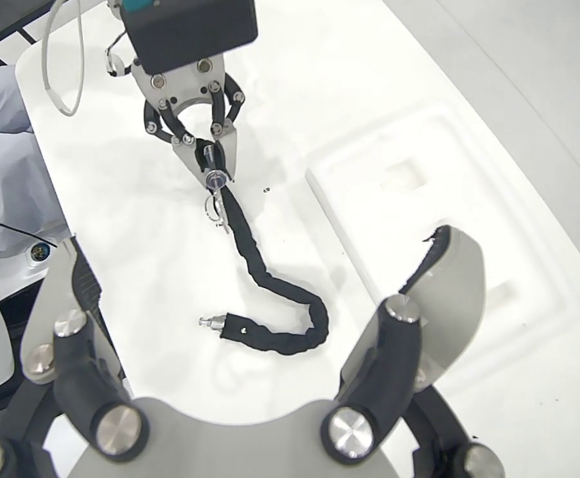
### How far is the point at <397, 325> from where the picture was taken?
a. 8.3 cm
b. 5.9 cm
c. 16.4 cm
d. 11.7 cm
a.

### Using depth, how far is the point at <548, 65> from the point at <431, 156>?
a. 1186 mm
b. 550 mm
a.

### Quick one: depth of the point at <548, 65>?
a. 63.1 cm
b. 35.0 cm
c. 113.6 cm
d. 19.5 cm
c.

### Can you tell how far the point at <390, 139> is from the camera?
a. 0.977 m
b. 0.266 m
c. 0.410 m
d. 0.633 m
c.

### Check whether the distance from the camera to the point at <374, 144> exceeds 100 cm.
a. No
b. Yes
a.

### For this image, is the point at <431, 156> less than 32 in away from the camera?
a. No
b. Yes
b.

